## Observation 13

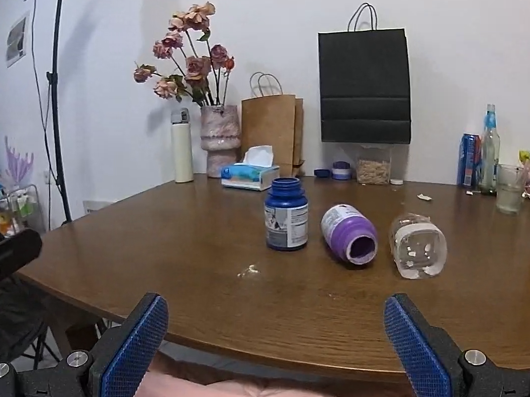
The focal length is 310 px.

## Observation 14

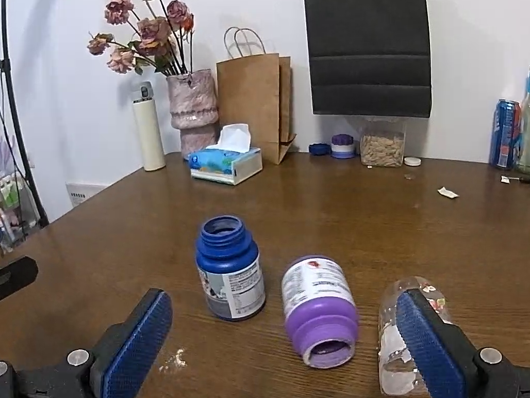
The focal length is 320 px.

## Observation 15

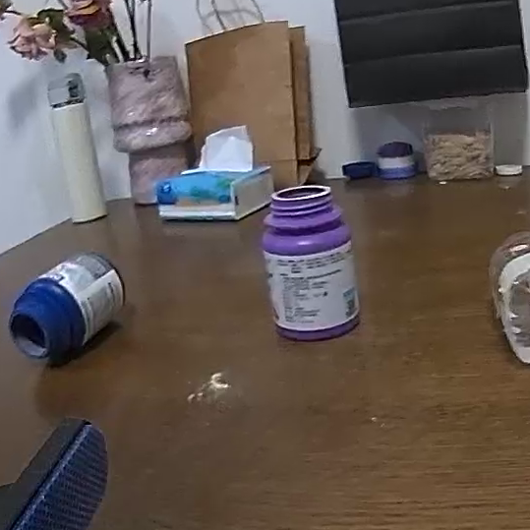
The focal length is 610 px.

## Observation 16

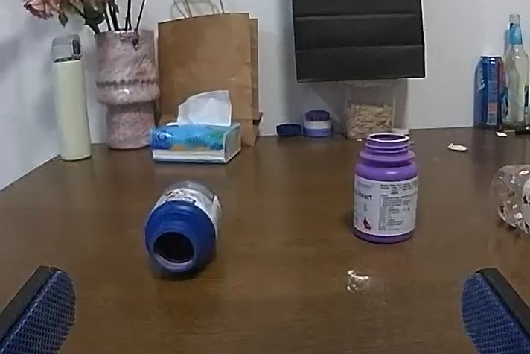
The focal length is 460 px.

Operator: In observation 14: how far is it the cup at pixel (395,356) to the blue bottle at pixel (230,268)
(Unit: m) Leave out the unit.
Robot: 0.159
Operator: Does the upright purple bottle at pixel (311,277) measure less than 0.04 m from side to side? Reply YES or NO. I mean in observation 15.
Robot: NO
